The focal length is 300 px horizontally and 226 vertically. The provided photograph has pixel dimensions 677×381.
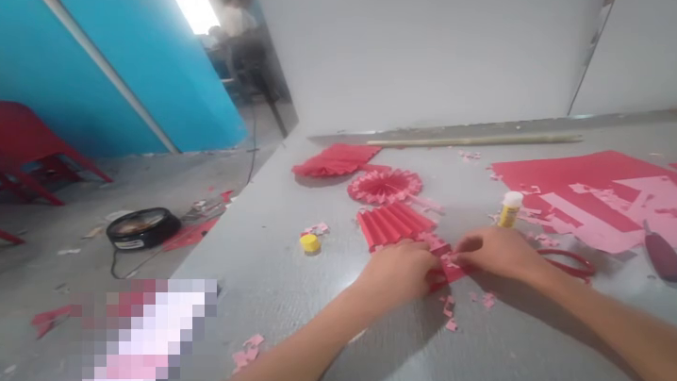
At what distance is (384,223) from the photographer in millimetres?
498

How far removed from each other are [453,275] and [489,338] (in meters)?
0.107

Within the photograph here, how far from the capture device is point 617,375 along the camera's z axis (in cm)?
22.5

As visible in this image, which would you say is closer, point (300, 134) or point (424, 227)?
point (424, 227)

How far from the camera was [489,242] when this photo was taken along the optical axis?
13.21 inches

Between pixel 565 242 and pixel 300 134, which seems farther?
pixel 300 134

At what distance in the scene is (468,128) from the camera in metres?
0.866

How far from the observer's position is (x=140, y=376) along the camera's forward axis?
1.272 feet

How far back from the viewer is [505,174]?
23.29 inches

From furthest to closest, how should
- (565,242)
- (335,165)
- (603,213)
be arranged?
1. (335,165)
2. (603,213)
3. (565,242)

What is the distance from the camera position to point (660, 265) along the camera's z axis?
30.8cm

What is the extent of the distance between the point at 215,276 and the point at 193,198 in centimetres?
226.4

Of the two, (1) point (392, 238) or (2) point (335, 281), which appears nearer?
(2) point (335, 281)

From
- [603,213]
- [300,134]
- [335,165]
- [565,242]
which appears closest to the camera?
[565,242]

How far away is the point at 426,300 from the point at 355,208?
268 millimetres

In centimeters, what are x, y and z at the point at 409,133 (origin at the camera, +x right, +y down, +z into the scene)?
(21.4, -22.5, 89.2)

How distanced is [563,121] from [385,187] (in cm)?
68.3

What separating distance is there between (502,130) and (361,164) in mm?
447

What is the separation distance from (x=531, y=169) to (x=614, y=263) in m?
0.325

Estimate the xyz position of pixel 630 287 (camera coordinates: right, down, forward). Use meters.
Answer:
(0.354, 0.157, 0.299)

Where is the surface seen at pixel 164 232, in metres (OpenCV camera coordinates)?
(-1.039, 0.351, 2.053)

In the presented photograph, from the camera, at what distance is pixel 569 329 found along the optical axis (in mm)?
272

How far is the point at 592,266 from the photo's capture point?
33.6 cm
